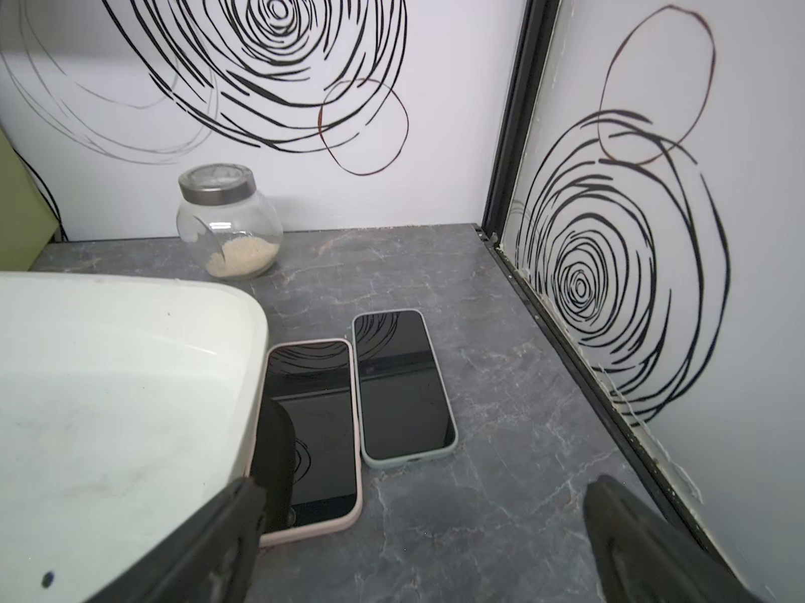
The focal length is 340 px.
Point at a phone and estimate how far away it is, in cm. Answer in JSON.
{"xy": [409, 430], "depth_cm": 26.1}
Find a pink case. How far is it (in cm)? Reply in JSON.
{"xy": [338, 524], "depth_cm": 21.0}
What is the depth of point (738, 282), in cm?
24.0
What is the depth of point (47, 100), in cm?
38.4
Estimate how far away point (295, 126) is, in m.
0.45
